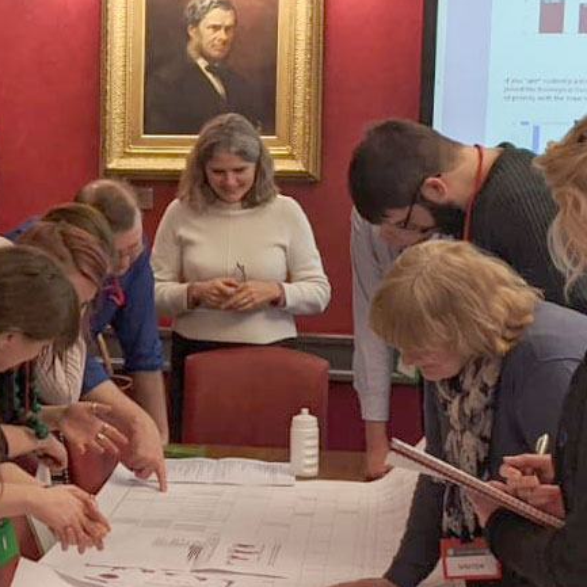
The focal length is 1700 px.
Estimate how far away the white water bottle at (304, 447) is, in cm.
368.9
